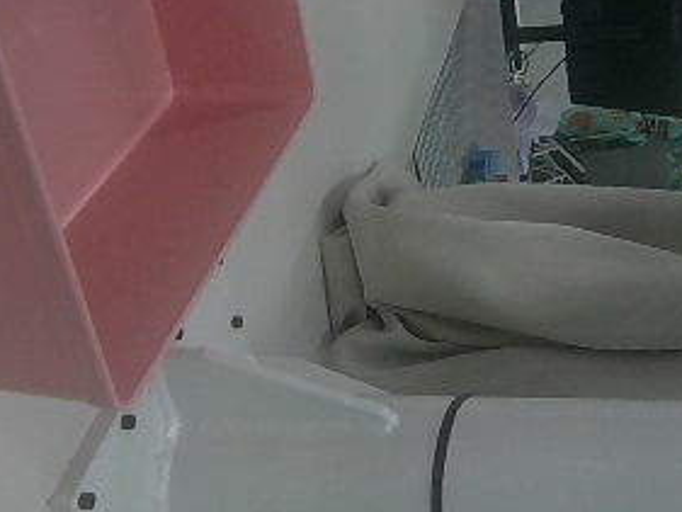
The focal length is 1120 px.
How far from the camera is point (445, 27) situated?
1652 mm

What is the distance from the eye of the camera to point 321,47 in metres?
1.086

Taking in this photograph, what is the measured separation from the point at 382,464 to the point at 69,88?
29.3 cm

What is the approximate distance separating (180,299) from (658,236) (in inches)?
25.44

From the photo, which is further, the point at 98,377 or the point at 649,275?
the point at 649,275

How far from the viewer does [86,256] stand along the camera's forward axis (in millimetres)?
625

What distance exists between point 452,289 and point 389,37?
1.393 ft

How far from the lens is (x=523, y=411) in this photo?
28.21 inches

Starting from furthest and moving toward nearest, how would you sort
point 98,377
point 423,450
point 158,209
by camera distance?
point 423,450, point 158,209, point 98,377

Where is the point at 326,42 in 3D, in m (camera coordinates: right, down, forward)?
(-0.015, -0.212, 1.103)

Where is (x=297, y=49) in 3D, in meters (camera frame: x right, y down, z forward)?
(-0.029, -0.136, 0.737)

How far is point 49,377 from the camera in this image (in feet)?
1.672

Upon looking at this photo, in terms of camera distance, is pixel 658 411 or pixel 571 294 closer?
pixel 658 411

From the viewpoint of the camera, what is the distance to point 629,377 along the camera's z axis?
1.032 m

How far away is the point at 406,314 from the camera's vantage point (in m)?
1.097

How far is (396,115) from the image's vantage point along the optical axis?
1365 millimetres

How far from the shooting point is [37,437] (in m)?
0.633

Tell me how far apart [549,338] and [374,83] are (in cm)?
38.4

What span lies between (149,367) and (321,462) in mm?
210

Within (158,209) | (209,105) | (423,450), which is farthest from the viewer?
(209,105)

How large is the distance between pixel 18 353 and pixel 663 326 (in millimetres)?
670

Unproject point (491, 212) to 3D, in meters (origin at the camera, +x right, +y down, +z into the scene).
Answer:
(0.150, -0.043, 1.106)

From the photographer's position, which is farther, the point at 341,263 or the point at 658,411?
the point at 341,263
